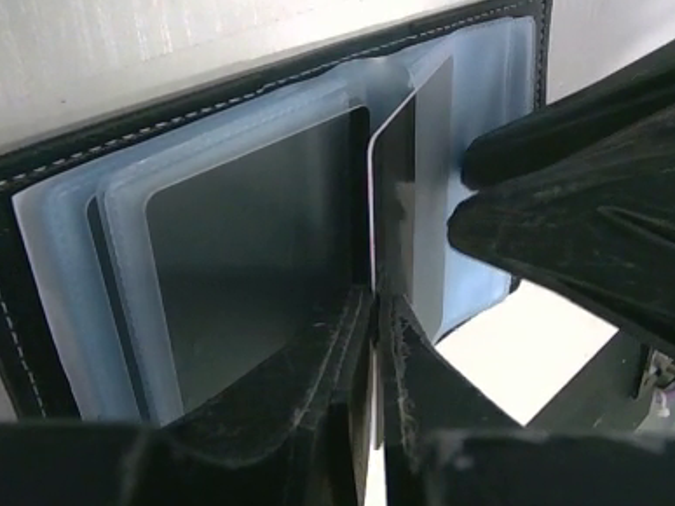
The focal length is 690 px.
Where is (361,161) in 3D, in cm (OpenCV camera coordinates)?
(0.5, -2.0, 14.7)

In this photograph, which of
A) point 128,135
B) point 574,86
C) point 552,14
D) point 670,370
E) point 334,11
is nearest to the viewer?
point 128,135

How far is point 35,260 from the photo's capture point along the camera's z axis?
11.1 cm

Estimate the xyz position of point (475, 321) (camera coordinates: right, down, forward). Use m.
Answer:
(0.048, 0.024, 0.237)

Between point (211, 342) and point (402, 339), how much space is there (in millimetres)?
46

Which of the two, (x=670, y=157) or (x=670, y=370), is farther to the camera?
(x=670, y=370)

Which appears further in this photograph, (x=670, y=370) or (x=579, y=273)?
(x=670, y=370)

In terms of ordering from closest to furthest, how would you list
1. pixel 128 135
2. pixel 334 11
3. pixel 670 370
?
pixel 128 135 → pixel 334 11 → pixel 670 370

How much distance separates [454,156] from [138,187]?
9.4cm

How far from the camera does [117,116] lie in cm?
11.6

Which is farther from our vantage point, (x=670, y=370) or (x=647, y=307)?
(x=670, y=370)

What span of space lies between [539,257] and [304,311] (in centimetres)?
5.6

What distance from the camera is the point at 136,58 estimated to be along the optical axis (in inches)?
4.48

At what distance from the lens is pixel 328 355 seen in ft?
0.335

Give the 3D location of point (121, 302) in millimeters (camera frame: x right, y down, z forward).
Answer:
(-37, 8, 121)

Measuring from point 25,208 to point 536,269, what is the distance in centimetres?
10.8

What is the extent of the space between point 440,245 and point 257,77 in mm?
81

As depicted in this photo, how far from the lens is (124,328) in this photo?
0.407ft

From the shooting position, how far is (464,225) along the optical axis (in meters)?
0.160

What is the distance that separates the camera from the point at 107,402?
13.0cm

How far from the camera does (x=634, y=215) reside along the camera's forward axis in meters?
0.144

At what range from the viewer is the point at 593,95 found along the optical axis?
165 millimetres

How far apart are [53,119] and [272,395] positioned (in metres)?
0.057
